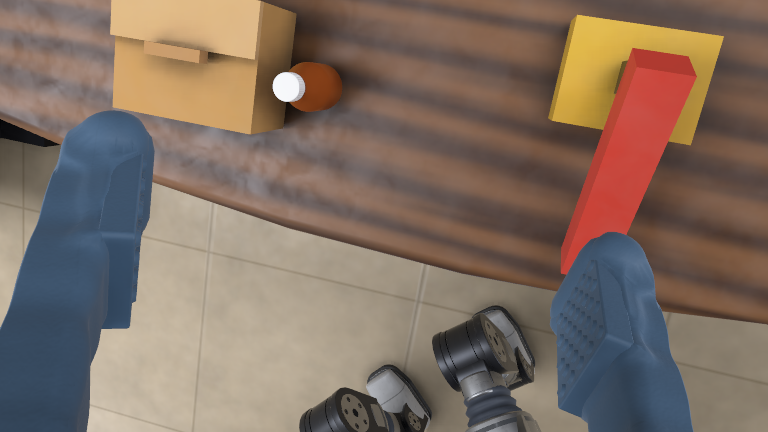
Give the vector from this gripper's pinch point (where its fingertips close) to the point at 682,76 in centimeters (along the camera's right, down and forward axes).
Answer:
(23.1, -10.8, 29.1)

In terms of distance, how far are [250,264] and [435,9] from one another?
43.20 inches

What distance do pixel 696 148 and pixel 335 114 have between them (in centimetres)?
38.7

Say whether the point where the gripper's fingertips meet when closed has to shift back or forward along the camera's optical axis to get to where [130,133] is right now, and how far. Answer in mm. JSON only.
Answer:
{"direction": "back", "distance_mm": 24}

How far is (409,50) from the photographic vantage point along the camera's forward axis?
24.16 inches

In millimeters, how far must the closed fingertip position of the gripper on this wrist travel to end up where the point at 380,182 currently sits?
519

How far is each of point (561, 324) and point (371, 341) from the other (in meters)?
1.43

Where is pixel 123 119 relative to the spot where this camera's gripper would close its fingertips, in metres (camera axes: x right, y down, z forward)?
(-0.049, -0.021, -0.024)

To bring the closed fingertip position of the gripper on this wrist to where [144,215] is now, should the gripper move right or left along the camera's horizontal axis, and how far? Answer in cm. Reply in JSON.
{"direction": "left", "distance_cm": 5.0}

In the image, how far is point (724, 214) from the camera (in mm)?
585

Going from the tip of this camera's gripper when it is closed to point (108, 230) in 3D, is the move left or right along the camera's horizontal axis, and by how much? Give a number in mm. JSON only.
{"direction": "left", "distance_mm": 42}

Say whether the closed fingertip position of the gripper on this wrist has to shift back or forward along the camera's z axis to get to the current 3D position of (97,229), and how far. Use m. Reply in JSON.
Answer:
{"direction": "back", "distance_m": 0.046}

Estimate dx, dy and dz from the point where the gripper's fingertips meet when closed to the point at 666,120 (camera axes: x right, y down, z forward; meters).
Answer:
(0.231, -0.079, 0.315)

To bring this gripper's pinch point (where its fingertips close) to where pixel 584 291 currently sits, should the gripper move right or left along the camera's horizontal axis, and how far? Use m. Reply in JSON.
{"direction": "right", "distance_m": 0.049}

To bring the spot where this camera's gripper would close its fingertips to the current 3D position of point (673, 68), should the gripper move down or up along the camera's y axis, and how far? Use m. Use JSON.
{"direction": "up", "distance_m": 0.116}

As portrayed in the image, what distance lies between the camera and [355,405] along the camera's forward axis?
1239mm

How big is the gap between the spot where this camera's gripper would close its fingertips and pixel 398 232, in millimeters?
527

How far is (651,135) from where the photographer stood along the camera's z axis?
0.46 metres

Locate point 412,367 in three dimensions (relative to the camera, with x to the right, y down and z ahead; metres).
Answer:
(0.077, 0.410, 1.515)

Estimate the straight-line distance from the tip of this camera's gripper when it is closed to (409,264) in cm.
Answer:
132.4
